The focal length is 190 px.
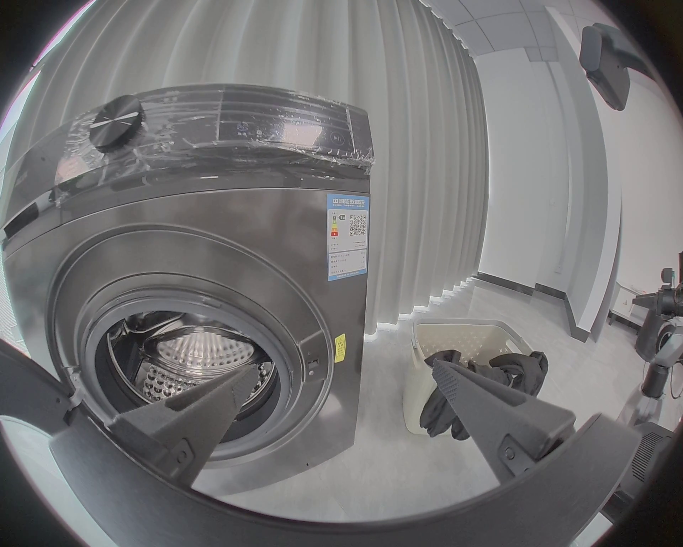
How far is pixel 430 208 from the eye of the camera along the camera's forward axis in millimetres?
1098

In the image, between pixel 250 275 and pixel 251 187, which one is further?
pixel 250 275

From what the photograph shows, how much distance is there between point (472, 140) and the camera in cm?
120.6

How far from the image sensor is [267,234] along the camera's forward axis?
184 millimetres

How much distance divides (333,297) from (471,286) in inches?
83.18

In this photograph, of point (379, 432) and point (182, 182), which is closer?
point (182, 182)

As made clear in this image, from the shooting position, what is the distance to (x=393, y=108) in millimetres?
715

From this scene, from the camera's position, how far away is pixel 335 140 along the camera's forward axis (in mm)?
185

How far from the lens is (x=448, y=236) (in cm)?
129.4

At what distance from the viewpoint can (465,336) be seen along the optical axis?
589mm

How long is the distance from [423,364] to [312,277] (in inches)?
14.80

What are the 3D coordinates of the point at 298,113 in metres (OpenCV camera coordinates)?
(-0.046, -0.175, 0.159)

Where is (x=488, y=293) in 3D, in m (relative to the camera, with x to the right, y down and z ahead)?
(1.528, 0.207, 1.594)

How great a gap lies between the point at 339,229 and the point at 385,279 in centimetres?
85.3

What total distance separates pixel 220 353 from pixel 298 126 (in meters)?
0.57

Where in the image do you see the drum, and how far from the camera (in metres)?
(200,357), 0.415 metres

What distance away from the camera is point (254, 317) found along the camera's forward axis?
0.21m

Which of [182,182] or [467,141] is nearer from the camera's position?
[182,182]
